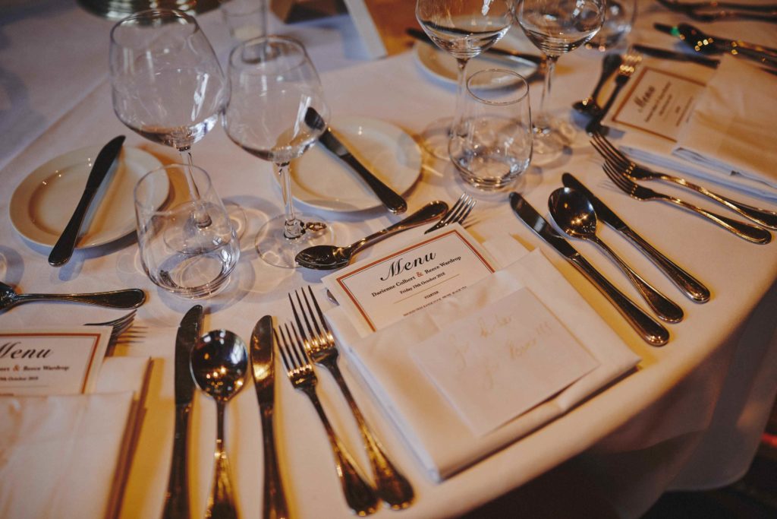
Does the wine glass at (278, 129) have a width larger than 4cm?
Yes.
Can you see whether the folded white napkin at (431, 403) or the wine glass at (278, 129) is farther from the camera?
That would be the wine glass.
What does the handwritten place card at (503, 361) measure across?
I'd put it at 11.0cm.
